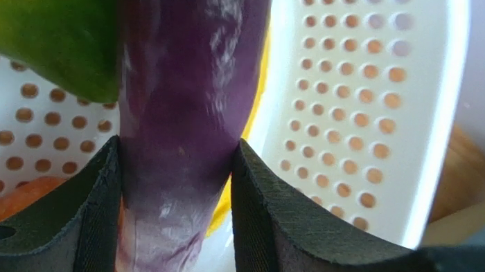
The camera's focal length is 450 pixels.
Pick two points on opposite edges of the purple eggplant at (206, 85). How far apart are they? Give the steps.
Real size ≈ 3.5 cm
Edge pixels: (121, 80), (257, 88)
Apparent size = √((257 - 121)² + (88 - 80)²) = 136 px
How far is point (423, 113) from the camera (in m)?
0.190
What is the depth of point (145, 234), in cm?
13.7
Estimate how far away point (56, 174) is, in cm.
20.0
